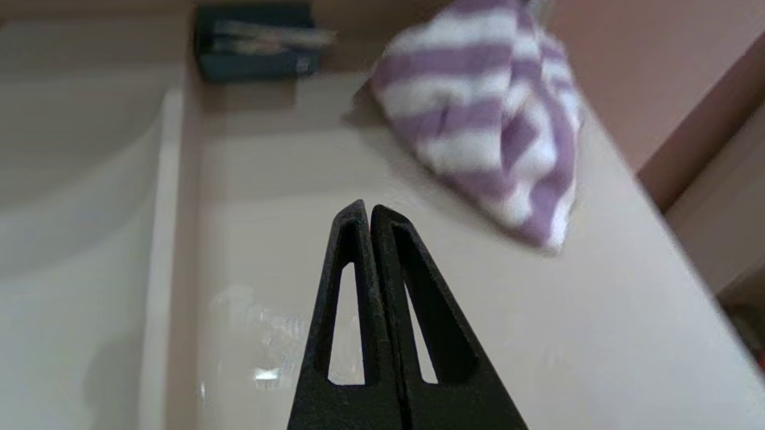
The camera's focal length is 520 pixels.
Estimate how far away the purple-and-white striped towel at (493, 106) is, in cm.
40.2
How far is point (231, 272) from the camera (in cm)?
38.4
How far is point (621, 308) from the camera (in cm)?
36.2
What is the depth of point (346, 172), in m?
0.437
